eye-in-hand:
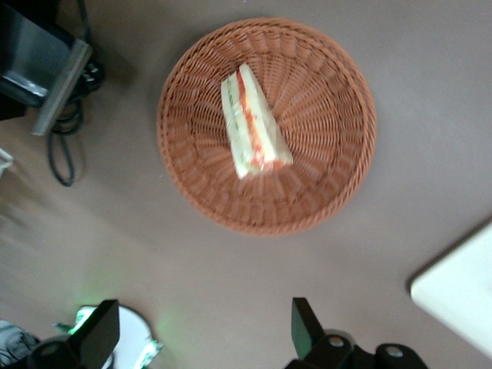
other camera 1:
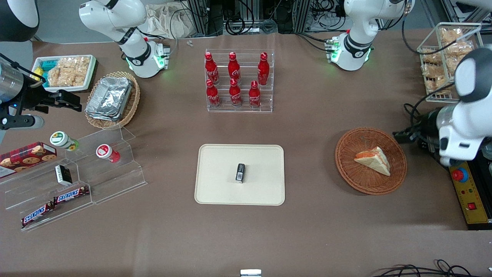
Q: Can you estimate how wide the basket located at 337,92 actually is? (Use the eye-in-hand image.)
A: 29.1 centimeters
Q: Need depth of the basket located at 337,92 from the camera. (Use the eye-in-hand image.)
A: 39.2 centimeters
